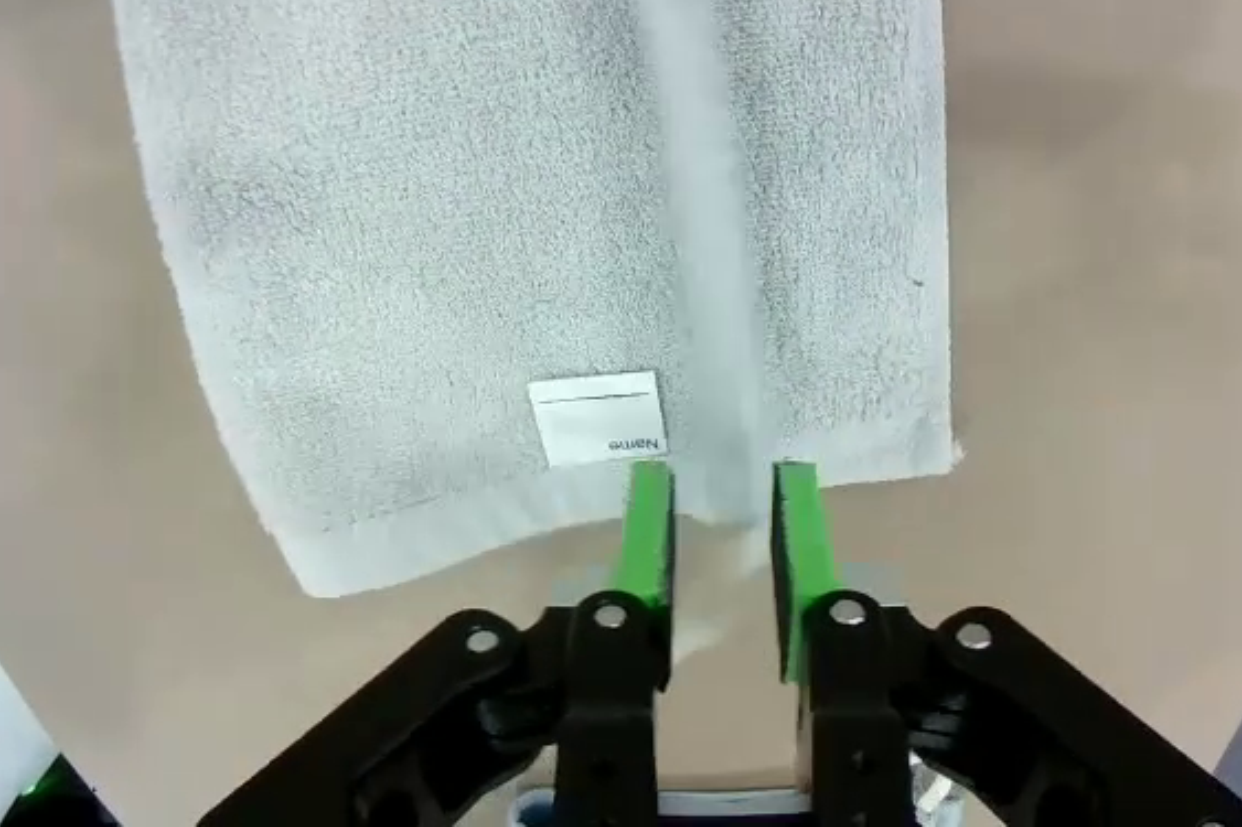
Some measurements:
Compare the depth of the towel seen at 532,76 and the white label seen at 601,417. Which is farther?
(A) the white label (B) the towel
A
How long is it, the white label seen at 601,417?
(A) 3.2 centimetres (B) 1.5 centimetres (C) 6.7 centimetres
A
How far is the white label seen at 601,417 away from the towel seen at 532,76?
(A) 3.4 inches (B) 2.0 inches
A
